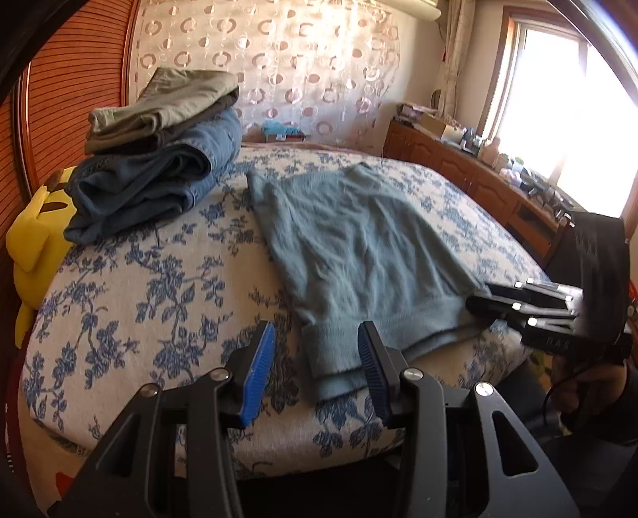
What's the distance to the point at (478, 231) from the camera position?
About 34.8 centimeters.
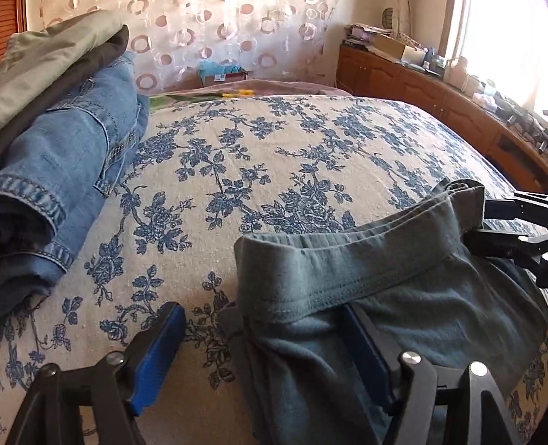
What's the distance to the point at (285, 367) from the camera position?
About 9.1 centimeters.
